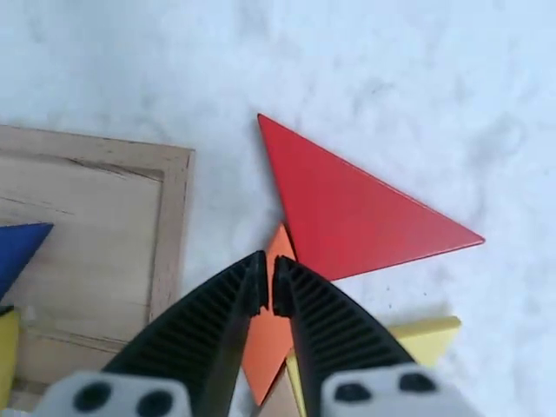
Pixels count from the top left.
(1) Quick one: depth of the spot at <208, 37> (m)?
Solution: 0.147 metres
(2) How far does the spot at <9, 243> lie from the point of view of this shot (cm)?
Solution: 15.2 centimetres
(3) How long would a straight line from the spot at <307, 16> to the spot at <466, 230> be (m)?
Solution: 0.096 metres
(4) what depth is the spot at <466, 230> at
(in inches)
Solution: 5.5 inches
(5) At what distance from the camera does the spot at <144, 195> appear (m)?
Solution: 0.154 metres
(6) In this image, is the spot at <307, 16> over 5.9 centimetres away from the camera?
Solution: yes
